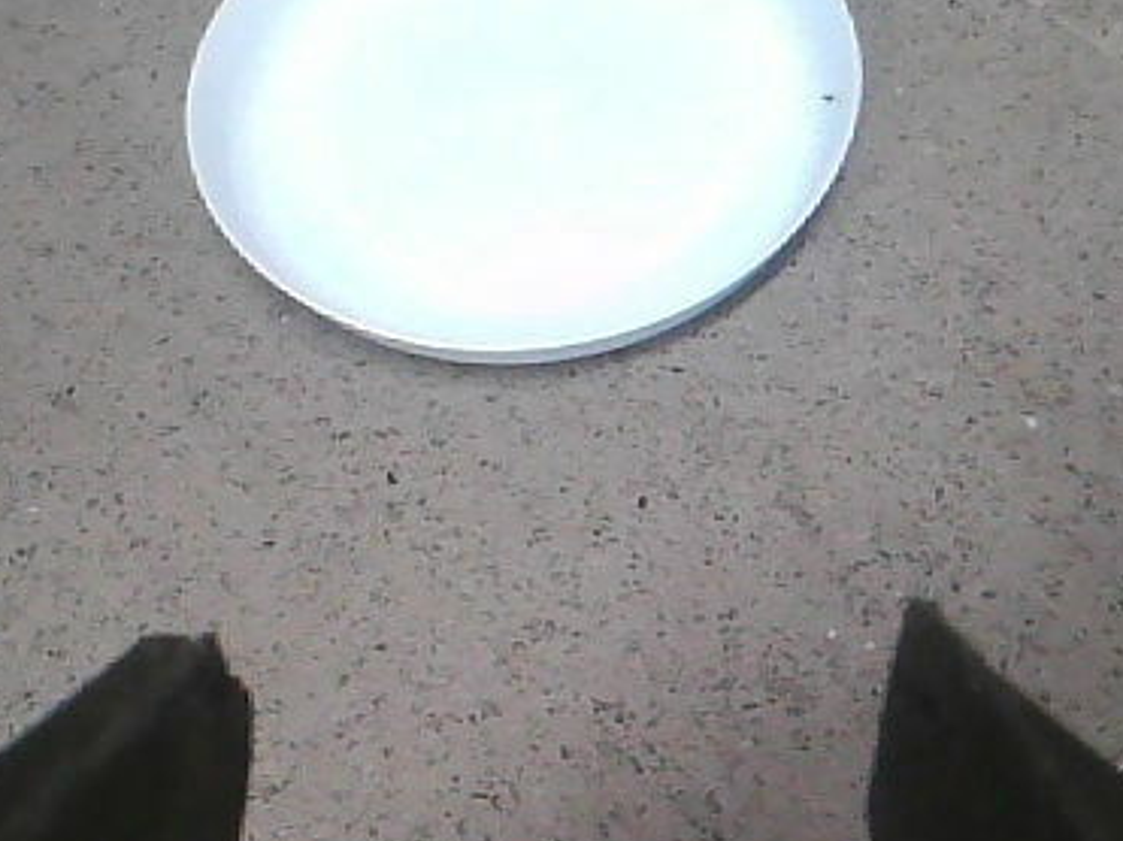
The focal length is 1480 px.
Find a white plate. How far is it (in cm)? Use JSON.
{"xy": [531, 95], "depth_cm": 42.0}
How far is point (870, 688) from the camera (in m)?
0.327
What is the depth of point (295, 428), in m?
0.372
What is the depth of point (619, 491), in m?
0.356
